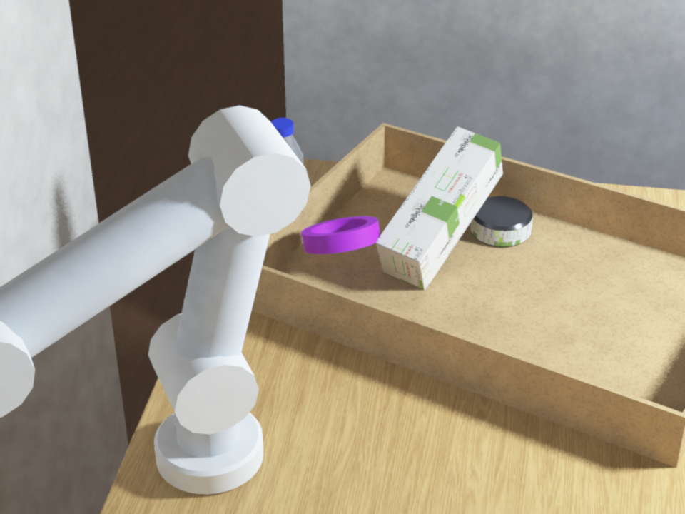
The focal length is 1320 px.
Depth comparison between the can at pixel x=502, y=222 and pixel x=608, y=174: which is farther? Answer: pixel x=608, y=174
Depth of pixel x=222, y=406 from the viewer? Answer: 1.40 m
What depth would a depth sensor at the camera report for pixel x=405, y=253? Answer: 1.71 m
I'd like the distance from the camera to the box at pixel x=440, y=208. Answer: 1.74 m
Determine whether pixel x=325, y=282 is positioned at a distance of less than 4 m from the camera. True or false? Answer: true
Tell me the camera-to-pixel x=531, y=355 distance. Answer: 1.64 m
